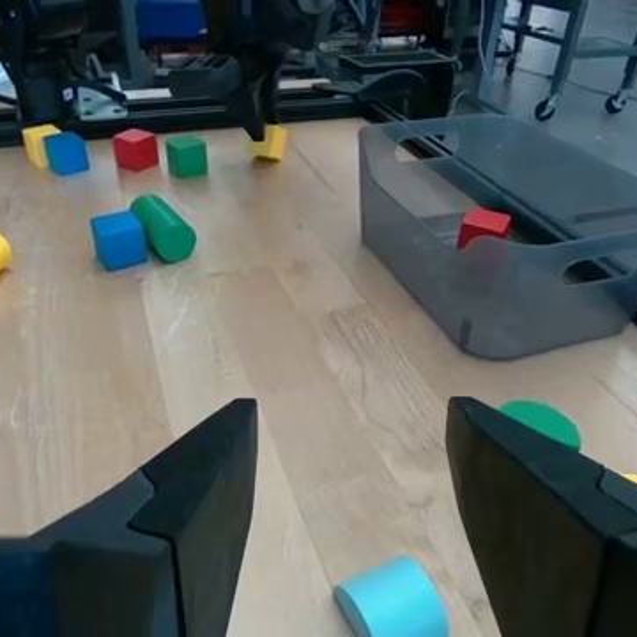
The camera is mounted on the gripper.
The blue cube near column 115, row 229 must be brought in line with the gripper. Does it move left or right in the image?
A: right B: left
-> A
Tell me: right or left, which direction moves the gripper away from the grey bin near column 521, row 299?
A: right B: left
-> B
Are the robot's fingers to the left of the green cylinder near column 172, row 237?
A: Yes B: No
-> B
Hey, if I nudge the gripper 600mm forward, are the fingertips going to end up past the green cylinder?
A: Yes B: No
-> A
